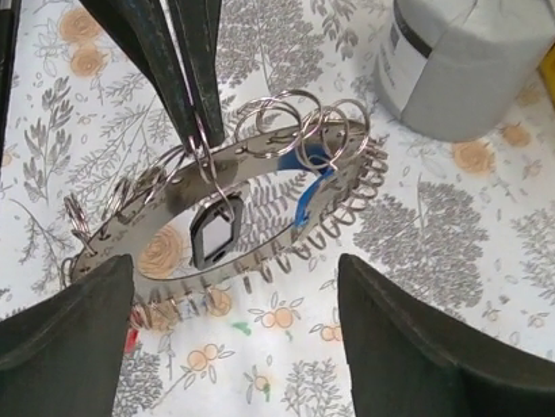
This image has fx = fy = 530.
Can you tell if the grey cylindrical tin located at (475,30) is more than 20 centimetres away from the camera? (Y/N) Y
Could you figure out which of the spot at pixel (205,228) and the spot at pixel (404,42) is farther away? the spot at pixel (404,42)
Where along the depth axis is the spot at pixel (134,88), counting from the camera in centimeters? around 41.2 centimetres
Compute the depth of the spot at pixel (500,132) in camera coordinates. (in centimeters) around 40.7 centimetres
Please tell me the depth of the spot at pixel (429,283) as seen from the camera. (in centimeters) around 35.9 centimetres
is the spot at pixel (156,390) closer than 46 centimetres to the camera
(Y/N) Y
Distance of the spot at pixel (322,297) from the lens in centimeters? around 35.2 centimetres
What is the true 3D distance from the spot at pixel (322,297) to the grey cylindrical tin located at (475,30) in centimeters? around 18.4 centimetres
